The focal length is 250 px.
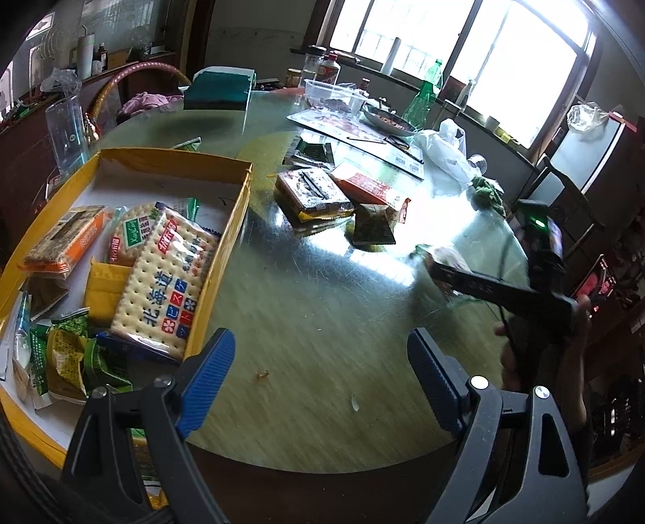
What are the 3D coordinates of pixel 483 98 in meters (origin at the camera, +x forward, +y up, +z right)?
(1.088, 1.116, 1.089)

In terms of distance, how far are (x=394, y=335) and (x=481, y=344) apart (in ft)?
0.467

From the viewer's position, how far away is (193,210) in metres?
0.222

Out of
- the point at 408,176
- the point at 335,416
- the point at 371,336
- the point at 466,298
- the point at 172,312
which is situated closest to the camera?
the point at 172,312

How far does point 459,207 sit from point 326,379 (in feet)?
1.451

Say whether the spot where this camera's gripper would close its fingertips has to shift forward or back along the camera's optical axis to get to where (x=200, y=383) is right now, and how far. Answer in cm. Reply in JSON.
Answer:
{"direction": "back", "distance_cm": 5.4}

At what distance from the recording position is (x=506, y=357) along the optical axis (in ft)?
0.588

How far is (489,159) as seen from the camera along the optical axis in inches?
49.68

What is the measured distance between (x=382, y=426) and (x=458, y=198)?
1.593 feet

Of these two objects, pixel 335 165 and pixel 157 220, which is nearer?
pixel 157 220

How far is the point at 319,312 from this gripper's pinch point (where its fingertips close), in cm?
11.5

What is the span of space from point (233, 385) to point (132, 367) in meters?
0.085

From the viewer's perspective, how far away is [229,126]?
1.305 feet

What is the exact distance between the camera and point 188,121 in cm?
38.4

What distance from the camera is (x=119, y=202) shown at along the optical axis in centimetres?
20.9

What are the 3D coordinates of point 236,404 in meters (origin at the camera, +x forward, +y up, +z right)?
(0.171, -0.112, -0.068)

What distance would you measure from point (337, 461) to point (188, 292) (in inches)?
7.10

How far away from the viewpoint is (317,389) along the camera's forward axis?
19.7cm

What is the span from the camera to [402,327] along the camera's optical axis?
0.852 feet

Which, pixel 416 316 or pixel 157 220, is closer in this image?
pixel 157 220

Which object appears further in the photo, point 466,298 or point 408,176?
point 408,176

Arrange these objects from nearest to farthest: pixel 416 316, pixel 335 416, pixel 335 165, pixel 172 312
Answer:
pixel 172 312 < pixel 335 416 < pixel 416 316 < pixel 335 165

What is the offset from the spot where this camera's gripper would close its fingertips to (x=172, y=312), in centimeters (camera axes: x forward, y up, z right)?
(1.2, 0.4, -9.8)

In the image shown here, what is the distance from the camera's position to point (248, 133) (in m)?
0.394

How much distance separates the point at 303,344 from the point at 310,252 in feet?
0.362

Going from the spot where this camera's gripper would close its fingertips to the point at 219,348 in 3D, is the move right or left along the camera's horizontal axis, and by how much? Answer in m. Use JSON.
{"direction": "left", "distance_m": 0.043}

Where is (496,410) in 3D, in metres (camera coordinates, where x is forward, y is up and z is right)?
(0.054, -0.046, 0.056)
